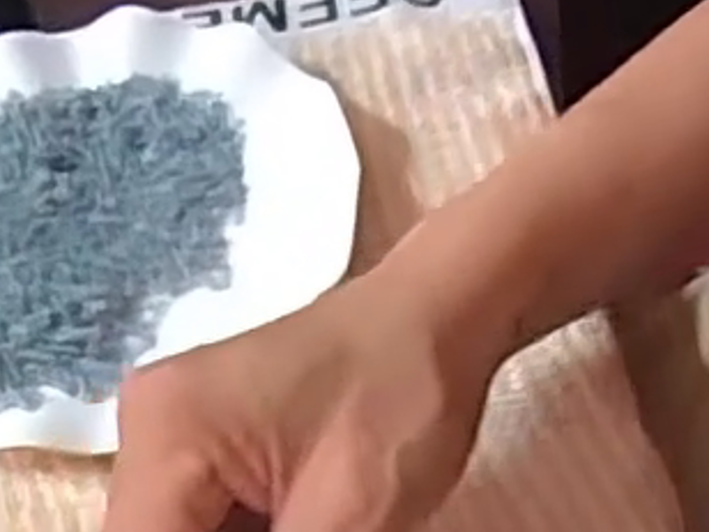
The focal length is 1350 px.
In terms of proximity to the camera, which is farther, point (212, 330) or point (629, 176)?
point (212, 330)

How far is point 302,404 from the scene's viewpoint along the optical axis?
1.007ft

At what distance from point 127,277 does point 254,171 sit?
0.06 meters

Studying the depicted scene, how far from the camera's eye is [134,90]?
1.658 ft

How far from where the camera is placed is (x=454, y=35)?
515mm

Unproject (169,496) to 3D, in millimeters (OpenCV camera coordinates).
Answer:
(-41, 52, 301)

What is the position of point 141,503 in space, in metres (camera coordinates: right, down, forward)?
(-0.048, 0.053, 0.301)

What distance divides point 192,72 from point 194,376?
0.22 meters

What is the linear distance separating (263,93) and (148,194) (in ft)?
0.19

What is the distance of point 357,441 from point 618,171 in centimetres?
12.5

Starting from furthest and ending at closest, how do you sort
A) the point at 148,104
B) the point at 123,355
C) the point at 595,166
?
the point at 148,104, the point at 123,355, the point at 595,166

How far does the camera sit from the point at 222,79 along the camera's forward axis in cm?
50.7

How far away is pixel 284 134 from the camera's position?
48.8cm

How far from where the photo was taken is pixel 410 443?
12.11 inches

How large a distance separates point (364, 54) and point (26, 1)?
3.740ft

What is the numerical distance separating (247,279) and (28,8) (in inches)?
46.89

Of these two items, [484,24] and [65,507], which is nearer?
[65,507]

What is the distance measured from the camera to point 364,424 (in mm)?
307

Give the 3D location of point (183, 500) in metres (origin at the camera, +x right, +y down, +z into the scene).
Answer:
(-0.038, 0.053, 0.301)

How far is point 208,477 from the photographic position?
30.3 cm

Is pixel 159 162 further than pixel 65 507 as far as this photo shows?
Yes

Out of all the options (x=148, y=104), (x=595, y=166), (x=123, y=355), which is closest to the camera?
(x=595, y=166)

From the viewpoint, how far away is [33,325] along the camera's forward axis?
445 mm
